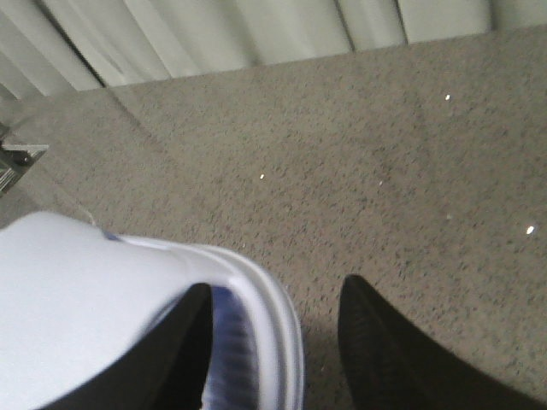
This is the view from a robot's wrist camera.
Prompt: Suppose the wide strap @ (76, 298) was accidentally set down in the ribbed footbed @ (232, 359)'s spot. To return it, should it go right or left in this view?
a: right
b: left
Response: b

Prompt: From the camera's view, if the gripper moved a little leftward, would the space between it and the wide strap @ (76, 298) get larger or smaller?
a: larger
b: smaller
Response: b

